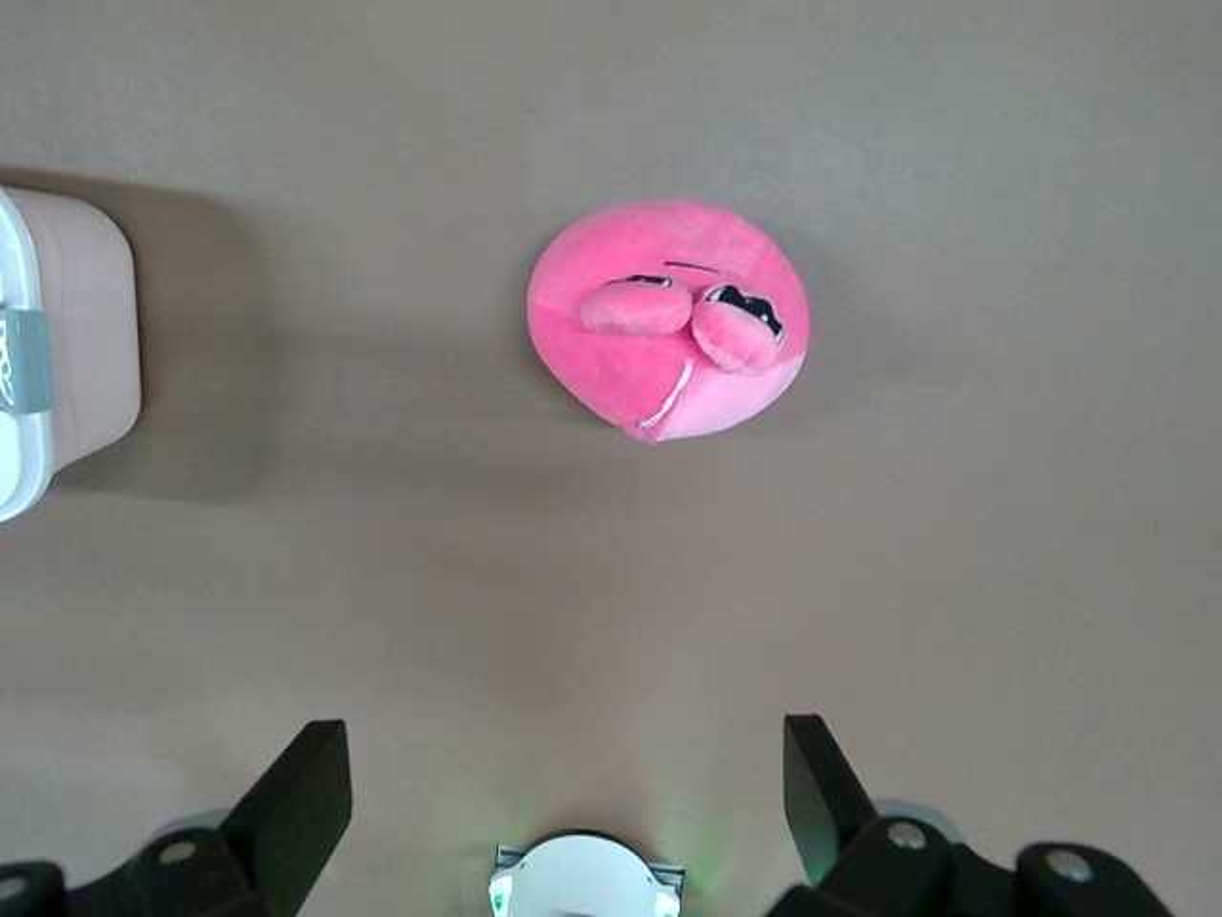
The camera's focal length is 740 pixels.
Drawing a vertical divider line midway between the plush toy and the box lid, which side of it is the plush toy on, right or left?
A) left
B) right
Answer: B
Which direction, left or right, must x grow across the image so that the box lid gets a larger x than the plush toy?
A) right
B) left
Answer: B
